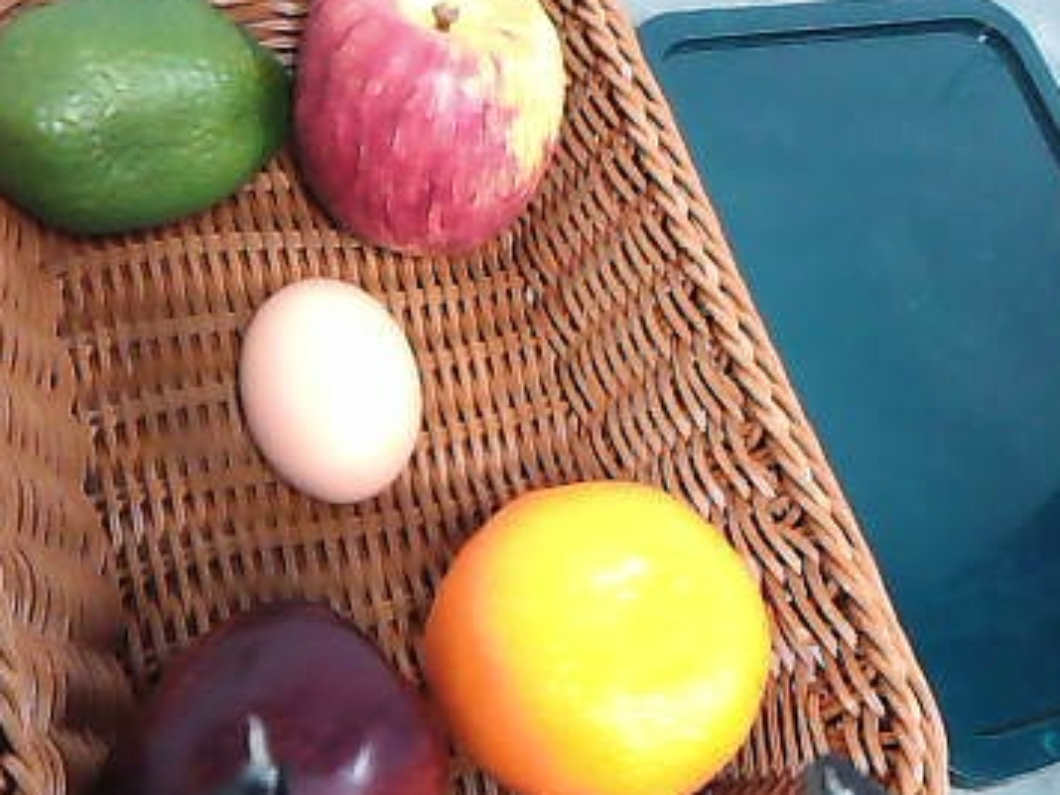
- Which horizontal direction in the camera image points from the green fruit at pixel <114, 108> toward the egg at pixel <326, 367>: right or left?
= right
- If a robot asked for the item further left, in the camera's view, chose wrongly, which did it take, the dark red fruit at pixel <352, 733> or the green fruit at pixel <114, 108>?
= the dark red fruit
